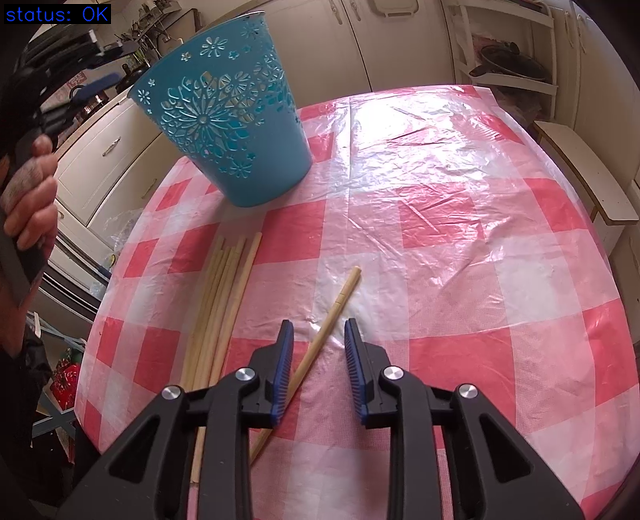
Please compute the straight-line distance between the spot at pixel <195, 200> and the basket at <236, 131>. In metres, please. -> about 0.156 metres
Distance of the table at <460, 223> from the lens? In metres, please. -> about 0.139 metres
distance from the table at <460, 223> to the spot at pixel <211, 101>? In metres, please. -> about 0.185 metres
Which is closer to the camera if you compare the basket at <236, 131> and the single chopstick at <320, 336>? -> the single chopstick
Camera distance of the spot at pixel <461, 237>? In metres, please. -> about 0.134 metres
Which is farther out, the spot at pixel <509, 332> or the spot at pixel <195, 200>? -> the spot at pixel <195, 200>
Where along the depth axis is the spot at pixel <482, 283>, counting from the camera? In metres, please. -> about 0.114 metres
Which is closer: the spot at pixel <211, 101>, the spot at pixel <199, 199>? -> the spot at pixel <211, 101>
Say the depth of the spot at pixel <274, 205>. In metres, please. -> about 0.212 metres
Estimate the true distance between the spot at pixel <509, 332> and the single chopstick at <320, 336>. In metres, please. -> about 0.102 metres
